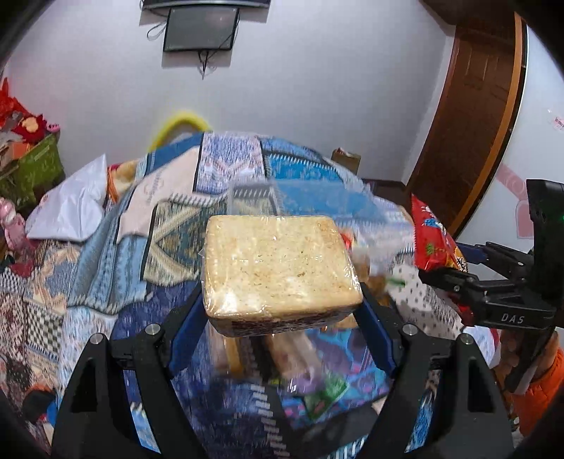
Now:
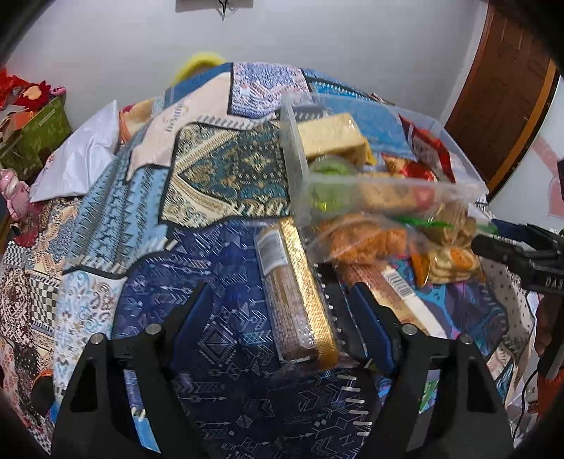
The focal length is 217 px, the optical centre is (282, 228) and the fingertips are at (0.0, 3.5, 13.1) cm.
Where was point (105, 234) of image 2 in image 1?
[101, 282]
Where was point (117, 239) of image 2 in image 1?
[110, 287]
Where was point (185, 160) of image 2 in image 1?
[160, 232]
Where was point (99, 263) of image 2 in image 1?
[98, 303]
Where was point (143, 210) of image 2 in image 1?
[130, 268]
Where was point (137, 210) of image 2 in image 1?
[125, 268]
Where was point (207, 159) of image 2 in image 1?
[176, 231]
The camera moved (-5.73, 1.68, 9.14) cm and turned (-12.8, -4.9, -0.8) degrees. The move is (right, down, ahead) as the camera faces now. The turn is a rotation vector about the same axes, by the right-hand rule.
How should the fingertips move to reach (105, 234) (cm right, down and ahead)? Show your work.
In image 1: (101, 282)
Lens distortion: too large to triangulate
Depth ≈ 20.5 cm
Right of the camera ≈ -22.1 cm
Down from the camera ≈ 0.8 cm
From the fingertips = (right, down, depth) − fingertips = (-22.1, 0.8, 20.5) − (0.0, 3.5, 13.1) = (-22.1, -2.7, 7.4) cm
Between the fingers? no
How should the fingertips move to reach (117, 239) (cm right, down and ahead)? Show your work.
In image 1: (110, 287)
Lens distortion: too large to triangulate
Depth ≈ 20.5 cm
Right of the camera ≈ -19.7 cm
Down from the camera ≈ 1.4 cm
From the fingertips = (right, down, depth) − fingertips = (-19.7, 1.4, 20.5) − (0.0, 3.5, 13.1) = (-19.7, -2.1, 7.4) cm
Between the fingers? no
